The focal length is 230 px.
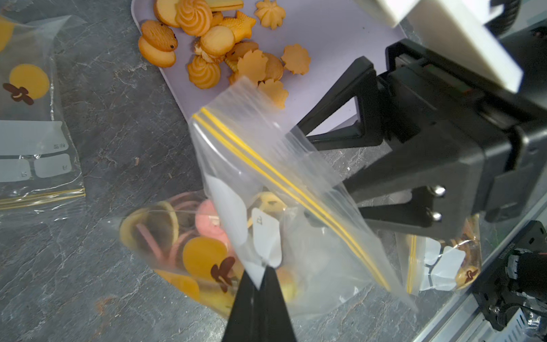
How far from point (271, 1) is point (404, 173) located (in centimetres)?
30.3

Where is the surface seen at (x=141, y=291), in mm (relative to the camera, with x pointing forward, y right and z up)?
(241, -141, -118)

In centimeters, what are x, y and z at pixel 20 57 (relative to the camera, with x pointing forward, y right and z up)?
(17.3, -21.7, 9.1)

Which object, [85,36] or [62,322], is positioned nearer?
[62,322]

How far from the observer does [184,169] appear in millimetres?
265

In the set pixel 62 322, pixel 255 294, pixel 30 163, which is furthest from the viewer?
pixel 62 322

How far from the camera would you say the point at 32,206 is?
201 mm

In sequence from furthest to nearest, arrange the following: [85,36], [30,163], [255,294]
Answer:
[85,36] → [30,163] → [255,294]

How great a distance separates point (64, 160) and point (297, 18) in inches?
13.36

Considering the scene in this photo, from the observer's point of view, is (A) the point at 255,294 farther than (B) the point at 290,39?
No

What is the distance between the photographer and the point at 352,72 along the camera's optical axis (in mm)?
160

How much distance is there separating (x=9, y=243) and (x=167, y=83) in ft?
0.698

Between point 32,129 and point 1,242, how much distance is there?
0.363 ft

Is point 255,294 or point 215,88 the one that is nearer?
point 255,294

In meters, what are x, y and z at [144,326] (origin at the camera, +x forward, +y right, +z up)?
(0.240, -0.135, -0.151)

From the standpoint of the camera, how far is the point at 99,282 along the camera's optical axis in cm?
22.9

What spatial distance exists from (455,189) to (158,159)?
0.859 feet

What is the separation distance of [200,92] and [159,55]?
59 mm

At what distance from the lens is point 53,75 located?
0.604ft

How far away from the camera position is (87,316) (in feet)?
0.736

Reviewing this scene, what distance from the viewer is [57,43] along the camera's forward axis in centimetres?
22.9

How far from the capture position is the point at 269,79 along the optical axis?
29.0cm

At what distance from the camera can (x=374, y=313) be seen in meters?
0.331
